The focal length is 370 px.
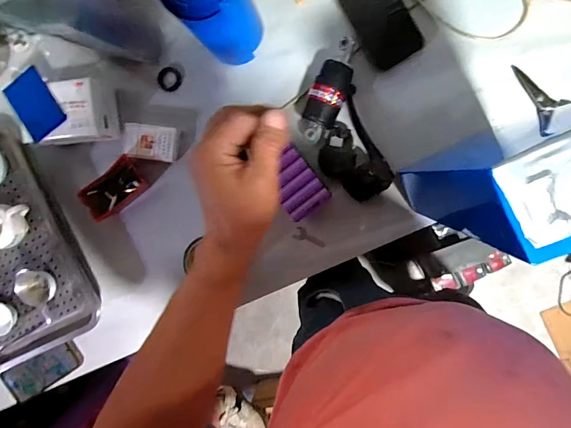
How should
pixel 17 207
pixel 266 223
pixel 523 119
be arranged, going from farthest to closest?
1. pixel 17 207
2. pixel 523 119
3. pixel 266 223

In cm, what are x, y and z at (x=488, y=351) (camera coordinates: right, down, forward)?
(16.9, 11.5, 31.0)

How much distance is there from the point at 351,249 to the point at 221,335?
1.033 feet

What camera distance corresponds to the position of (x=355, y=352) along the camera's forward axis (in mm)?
353

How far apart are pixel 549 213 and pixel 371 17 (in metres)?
0.428

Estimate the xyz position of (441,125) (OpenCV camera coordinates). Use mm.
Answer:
(240, -136, 570)

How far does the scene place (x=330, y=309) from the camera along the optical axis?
0.547 meters

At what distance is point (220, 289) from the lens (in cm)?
32.8

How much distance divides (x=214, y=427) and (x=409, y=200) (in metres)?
1.004

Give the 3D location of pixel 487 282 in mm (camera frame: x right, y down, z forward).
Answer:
(717, 246, 1318)

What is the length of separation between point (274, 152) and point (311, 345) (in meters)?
0.229

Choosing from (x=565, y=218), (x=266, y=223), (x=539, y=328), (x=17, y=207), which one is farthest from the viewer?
(x=539, y=328)

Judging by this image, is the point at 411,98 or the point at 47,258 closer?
the point at 411,98

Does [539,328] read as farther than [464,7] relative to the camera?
Yes

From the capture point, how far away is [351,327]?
1.356 feet

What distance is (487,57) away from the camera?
1.797 feet

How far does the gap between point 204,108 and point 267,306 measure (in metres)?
0.930

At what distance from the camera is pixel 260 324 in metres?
1.401

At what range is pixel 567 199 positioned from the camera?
0.738 ft

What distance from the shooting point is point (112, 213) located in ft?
2.094

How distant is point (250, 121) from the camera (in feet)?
1.066

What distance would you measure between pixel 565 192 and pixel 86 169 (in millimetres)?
672

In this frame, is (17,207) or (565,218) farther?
(17,207)
